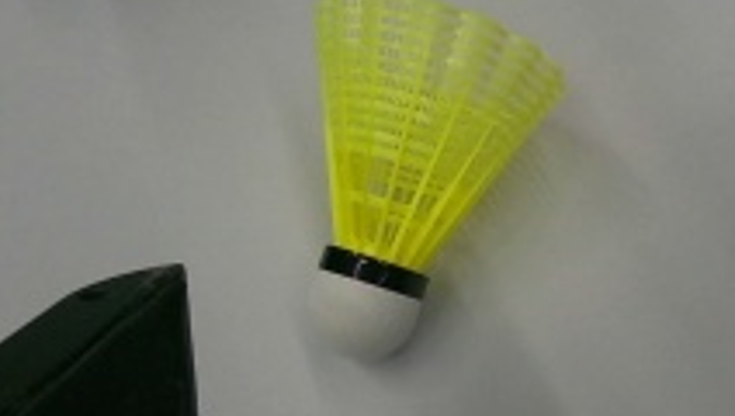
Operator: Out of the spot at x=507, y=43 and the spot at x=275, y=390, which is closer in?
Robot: spot at x=507, y=43
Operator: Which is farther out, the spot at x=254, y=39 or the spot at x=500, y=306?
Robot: spot at x=254, y=39
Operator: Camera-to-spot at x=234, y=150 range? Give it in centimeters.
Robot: 23.2
